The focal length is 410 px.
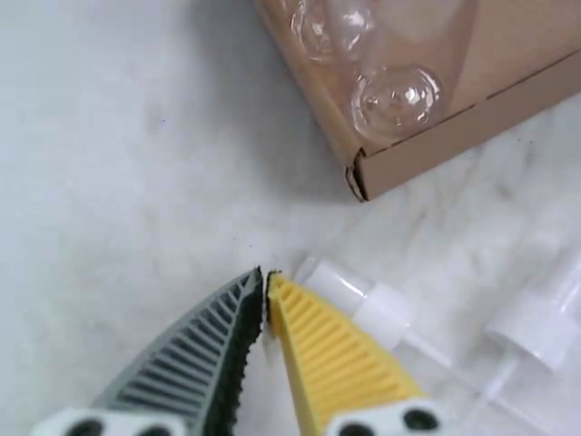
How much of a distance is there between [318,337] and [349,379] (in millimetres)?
16

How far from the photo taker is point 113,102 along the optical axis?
8.31 inches

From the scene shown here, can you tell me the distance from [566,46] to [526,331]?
113 mm

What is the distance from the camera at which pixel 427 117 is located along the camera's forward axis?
16.8 cm

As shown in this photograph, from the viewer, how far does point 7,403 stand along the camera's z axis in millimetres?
181

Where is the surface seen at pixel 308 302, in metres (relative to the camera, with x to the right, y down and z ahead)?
(0.005, 0.024, 0.118)

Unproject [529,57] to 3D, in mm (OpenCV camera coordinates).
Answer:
(96, -65, 166)

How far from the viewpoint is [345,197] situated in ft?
0.560

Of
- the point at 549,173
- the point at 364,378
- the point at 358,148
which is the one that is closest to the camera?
the point at 364,378

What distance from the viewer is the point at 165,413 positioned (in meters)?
0.076

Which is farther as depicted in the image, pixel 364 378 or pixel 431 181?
pixel 431 181

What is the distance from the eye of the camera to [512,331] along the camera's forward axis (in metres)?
0.144

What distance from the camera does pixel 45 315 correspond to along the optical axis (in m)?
0.188

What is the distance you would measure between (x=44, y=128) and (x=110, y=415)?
0.627ft

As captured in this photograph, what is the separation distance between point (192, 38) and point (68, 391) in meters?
0.176

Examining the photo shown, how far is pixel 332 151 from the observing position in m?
0.177

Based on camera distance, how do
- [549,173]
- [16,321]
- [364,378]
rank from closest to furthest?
[364,378]
[549,173]
[16,321]

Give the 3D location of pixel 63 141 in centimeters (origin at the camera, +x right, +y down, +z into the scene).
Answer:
(-11.8, -4.0, 21.2)

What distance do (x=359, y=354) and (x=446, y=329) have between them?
0.221ft

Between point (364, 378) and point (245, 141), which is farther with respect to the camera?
point (245, 141)

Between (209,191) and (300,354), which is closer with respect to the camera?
(300,354)

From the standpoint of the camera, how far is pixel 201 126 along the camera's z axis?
19.6cm

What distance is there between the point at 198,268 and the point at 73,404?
7.7 centimetres
